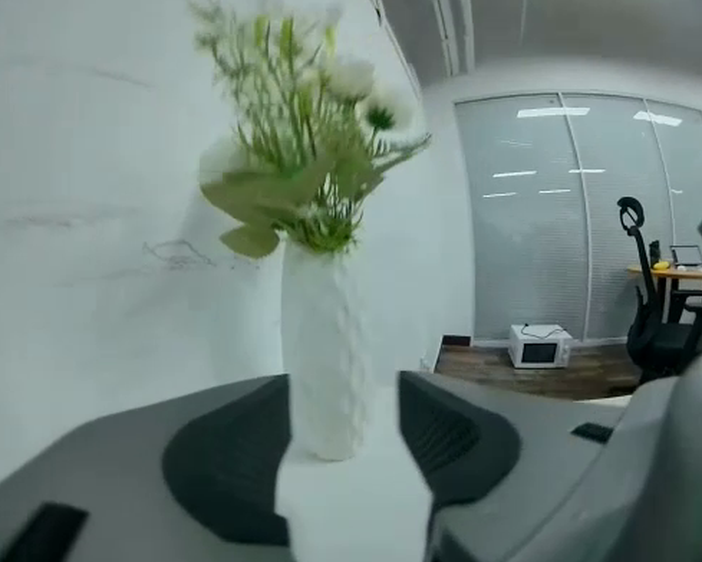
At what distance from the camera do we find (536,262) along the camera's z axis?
1.701 m

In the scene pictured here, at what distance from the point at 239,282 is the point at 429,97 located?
9.356 feet

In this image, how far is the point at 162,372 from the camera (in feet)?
0.458

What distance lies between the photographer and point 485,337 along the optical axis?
200.2 cm

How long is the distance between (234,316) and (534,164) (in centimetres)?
261.2

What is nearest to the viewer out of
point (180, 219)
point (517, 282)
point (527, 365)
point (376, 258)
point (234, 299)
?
point (180, 219)

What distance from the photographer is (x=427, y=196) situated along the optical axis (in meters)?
1.356

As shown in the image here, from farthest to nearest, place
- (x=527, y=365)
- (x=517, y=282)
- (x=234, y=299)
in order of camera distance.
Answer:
(x=517, y=282), (x=527, y=365), (x=234, y=299)

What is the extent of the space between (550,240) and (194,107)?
2.526 meters

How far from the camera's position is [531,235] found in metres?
1.686

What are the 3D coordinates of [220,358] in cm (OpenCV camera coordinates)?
(-12.8, 7.8, 19.0)

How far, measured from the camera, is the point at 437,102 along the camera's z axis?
186.4 centimetres

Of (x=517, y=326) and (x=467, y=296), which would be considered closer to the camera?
(x=517, y=326)

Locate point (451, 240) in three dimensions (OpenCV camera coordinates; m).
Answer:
(1.012, -0.396, 2.038)

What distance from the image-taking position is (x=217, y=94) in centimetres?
16.7

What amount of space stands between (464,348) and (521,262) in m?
1.027

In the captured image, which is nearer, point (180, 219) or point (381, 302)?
point (180, 219)

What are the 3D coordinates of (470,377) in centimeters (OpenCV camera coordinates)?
(95.5, 78.9, 156.1)

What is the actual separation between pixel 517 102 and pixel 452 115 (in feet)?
2.404

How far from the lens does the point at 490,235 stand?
1.875 metres

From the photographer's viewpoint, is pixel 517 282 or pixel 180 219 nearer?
pixel 180 219

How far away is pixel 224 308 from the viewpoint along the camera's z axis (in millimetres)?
197

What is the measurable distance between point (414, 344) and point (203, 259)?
94.1 cm
